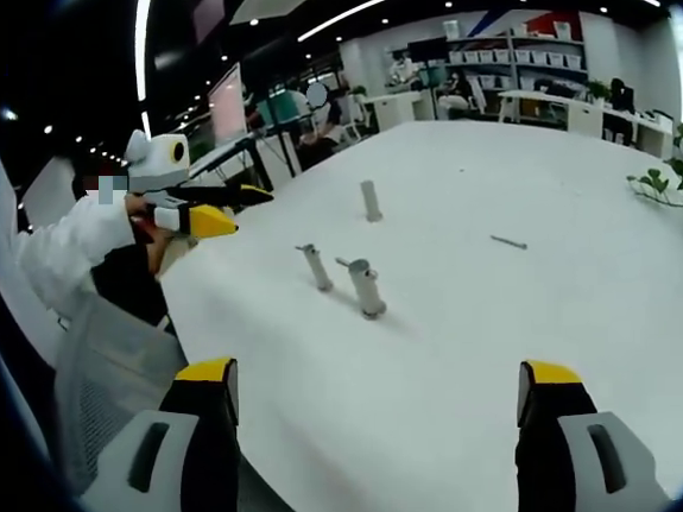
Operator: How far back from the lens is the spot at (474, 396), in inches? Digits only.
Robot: 6.2
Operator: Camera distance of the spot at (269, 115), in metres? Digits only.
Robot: 1.768
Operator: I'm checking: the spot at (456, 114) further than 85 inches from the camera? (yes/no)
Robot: Yes
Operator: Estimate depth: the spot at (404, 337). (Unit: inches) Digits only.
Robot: 8.8
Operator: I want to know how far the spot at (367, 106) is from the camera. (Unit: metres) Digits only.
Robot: 3.220
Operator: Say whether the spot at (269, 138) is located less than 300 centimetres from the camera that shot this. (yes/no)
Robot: Yes
